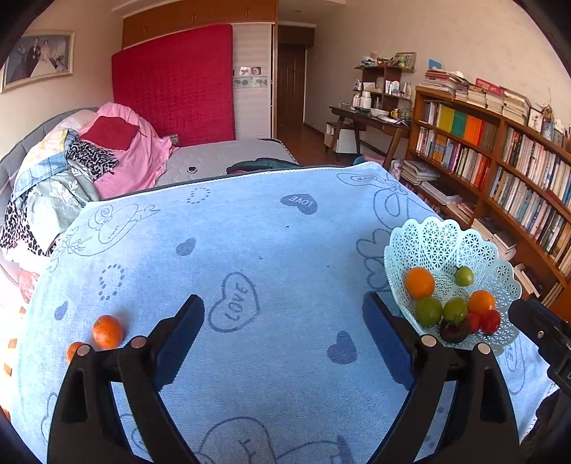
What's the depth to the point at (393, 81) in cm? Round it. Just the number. 157
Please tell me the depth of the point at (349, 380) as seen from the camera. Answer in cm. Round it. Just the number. 17
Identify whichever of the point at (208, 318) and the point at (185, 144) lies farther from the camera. point at (185, 144)
